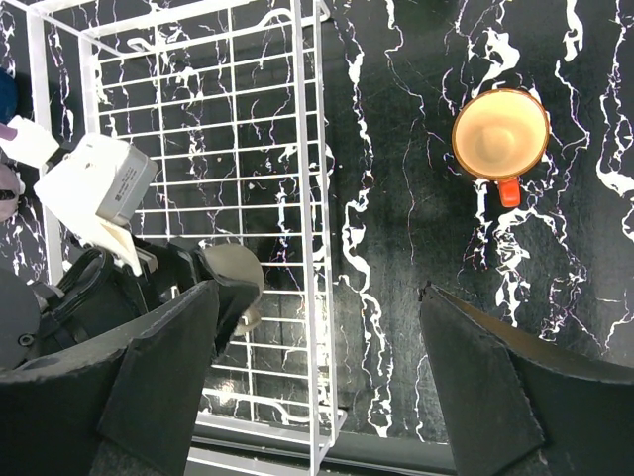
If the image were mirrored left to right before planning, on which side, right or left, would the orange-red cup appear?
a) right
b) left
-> b) left
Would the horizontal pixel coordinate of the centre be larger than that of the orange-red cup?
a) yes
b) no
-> b) no
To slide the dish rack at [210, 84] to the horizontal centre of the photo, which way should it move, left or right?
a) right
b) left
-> a) right
